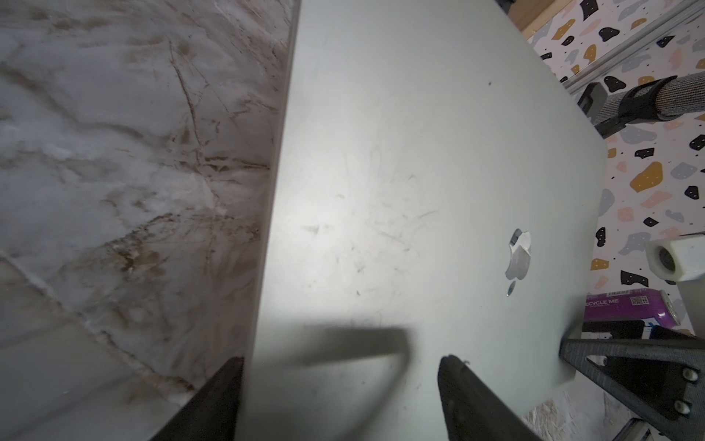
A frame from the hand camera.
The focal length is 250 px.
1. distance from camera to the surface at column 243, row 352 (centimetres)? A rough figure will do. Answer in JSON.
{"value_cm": 16}
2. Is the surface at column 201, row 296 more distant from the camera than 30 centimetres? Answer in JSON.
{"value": false}
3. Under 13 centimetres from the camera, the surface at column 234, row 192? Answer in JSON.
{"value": false}
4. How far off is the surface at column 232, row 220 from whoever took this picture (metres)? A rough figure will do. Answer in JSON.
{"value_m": 0.18}
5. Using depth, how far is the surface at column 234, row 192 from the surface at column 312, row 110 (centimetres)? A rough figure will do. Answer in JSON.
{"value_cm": 14}
